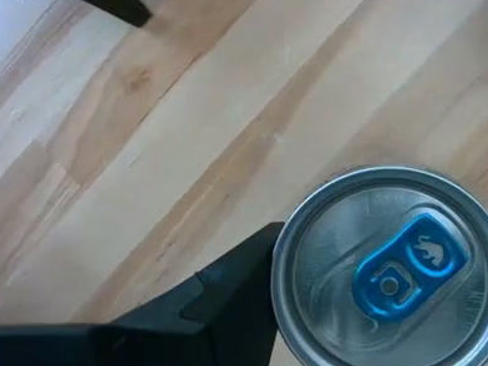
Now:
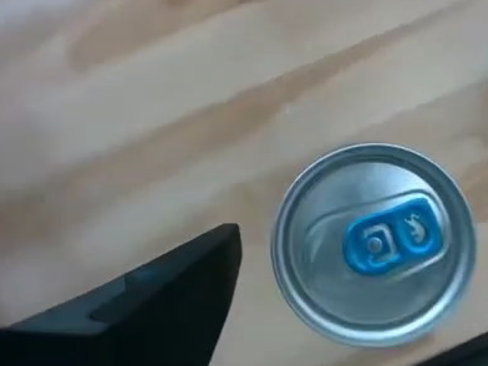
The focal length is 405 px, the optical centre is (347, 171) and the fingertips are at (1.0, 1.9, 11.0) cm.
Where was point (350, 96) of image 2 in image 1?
[336, 100]
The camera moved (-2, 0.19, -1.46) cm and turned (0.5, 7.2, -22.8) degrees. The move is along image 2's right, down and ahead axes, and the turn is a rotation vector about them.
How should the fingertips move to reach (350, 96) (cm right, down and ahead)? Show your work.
In image 1: (336, 100)
Lens distortion: small
With the camera's turn undone = (336, 100) rotated by (-0.5, -7.2, 22.8) degrees = (314, 94)
Disparity in x = 314 − 350 = -36 px
Pixels from centre = 314 − 347 = -33 px
Depth = (focal length × move right − pixels from centre × move ahead) / disparity = (405 × (-2) − (-33) × (-1.46)) / (-36) = (-810 − 48.18) / (-36) = -858.18 / (-36) = 23.8 cm
Right of the camera = (x − centre x) × depth / focal length = (350 − 347) × 23.8 / 405 = 0.2 cm
Down from the camera = (y − centre y) × depth / focal length = (96 − 171) × 23.8 / 405 = -4.4 cm
Offset = (right, down, depth) − fingertips = (0.2, -4.4, 23.8) − (1.0, 1.9, 11.0) = (-0.8, -6.3, 12.8) cm
If I closed now, would that point be between the fingertips? no
